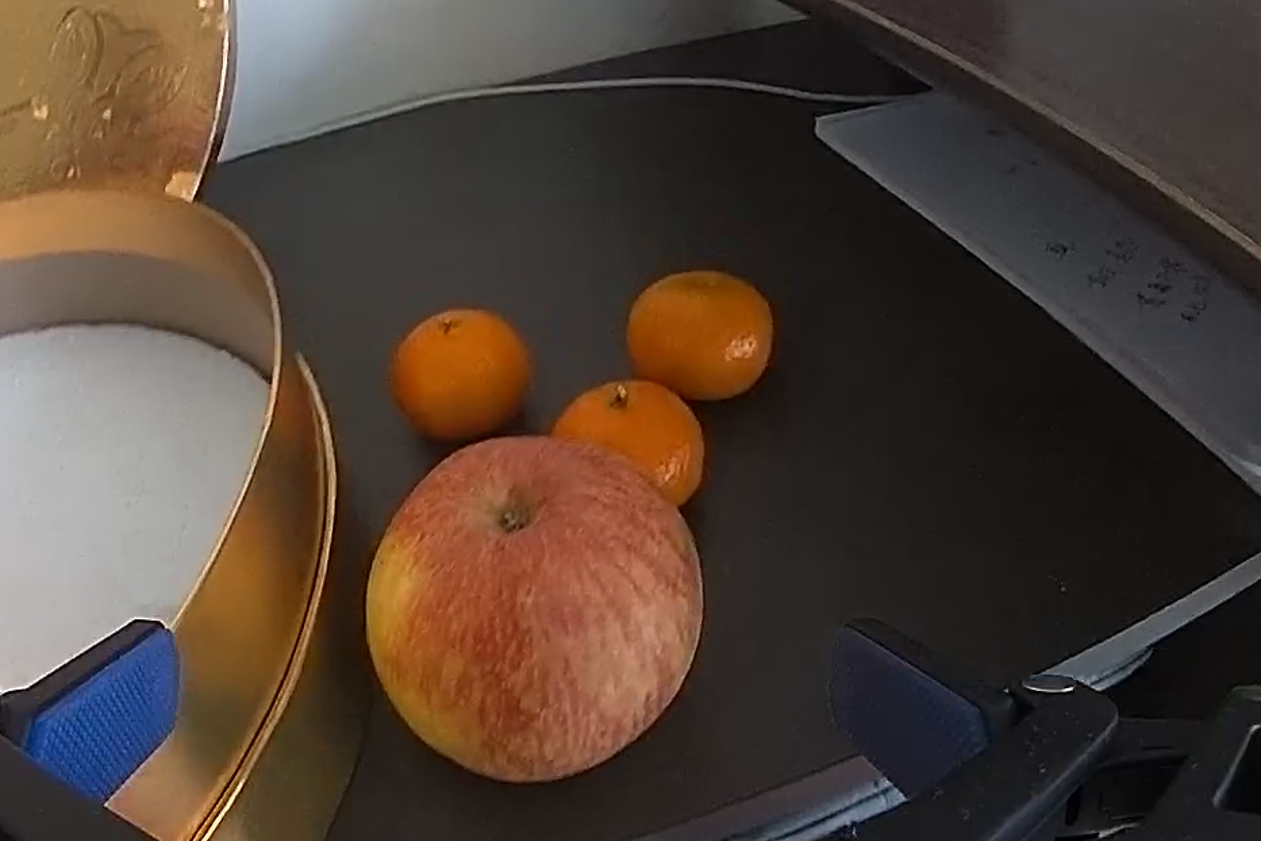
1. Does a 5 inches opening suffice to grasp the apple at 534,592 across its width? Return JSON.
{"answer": true}
